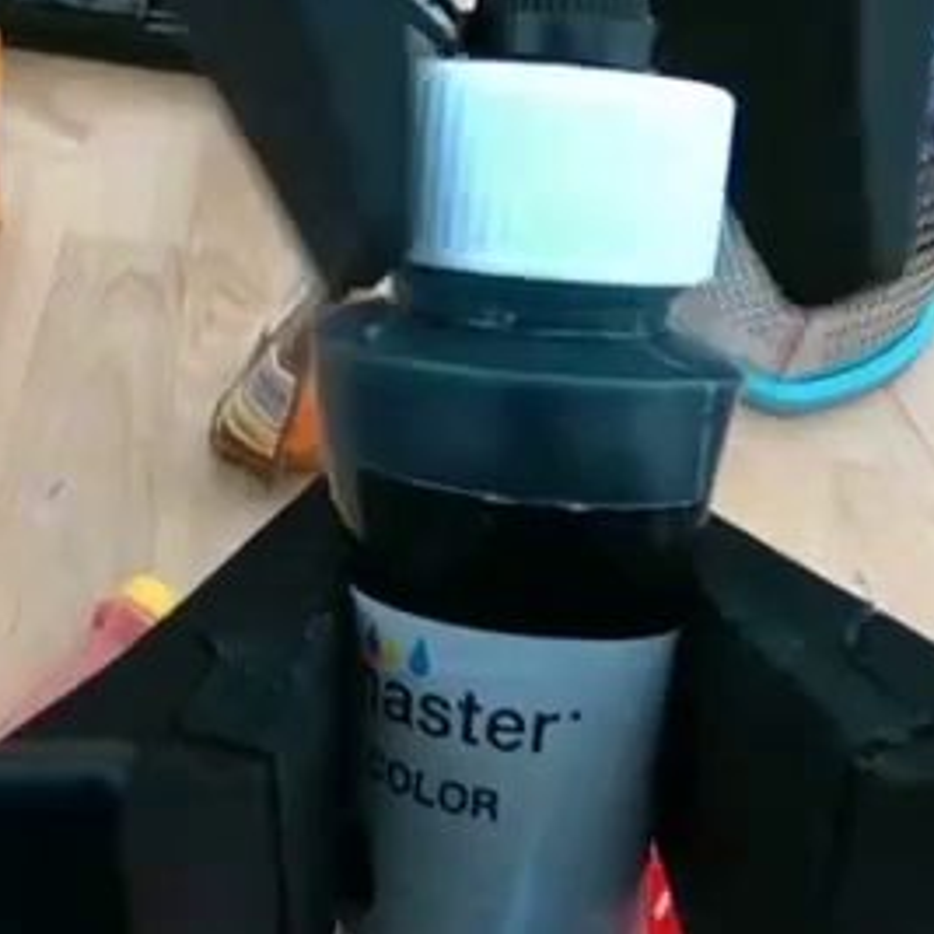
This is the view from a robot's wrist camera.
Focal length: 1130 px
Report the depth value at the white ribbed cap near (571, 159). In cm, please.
approx. 7.5 cm
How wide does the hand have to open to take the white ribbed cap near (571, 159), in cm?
approx. 1.4 cm
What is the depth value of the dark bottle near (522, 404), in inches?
approx. 2.9 in
